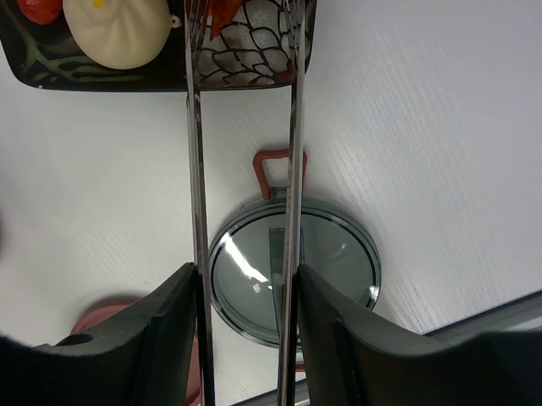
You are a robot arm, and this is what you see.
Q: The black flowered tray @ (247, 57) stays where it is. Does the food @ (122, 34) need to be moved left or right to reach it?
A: Right
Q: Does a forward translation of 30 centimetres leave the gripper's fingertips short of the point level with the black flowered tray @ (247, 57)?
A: No
